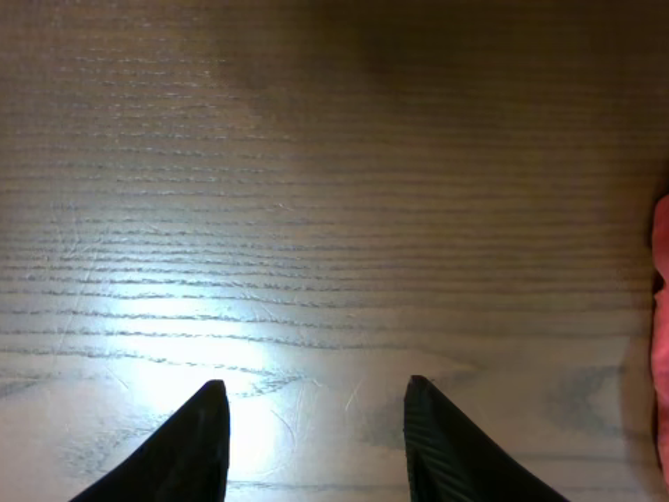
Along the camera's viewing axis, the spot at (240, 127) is 0.171 metres out.
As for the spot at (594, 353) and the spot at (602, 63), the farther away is the spot at (594, 353).
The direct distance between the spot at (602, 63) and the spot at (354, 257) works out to 0.127 metres.
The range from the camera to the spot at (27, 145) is 0.160 metres.
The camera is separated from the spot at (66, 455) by 0.199 metres.
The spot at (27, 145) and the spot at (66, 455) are 0.137 metres apart.
